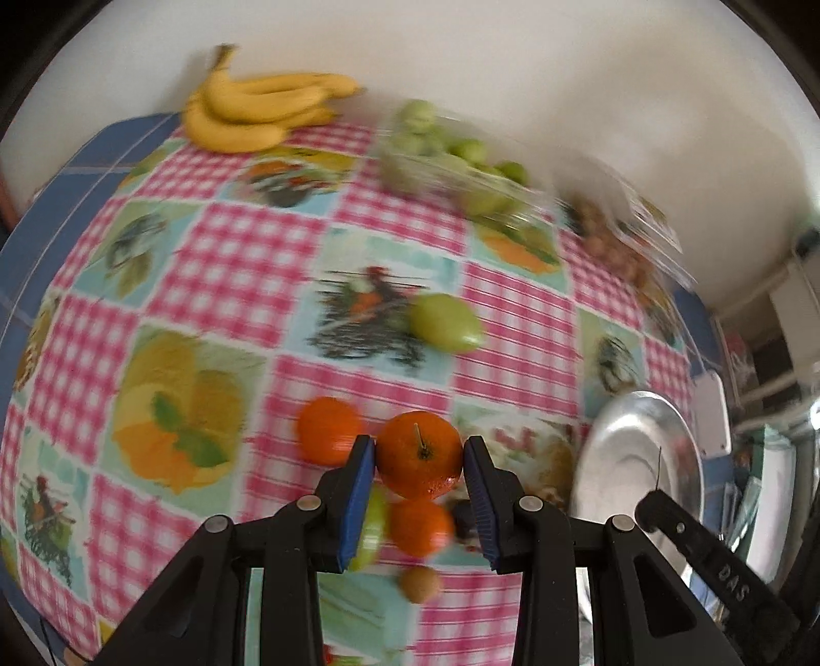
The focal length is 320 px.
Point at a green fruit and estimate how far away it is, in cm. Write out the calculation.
Location: (442, 320)
Endpoints: (410, 307), (482, 339)
Size in the image = sqrt((482 - 410)^2 + (339 - 307)^2) = 79 px
True size: about 5.5 cm
Depth = focal length * true size / size in the image = 320 * 5.5 / 79 = 22.3 cm
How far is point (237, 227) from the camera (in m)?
0.22
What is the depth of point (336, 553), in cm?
6.1
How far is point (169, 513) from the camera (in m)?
0.14
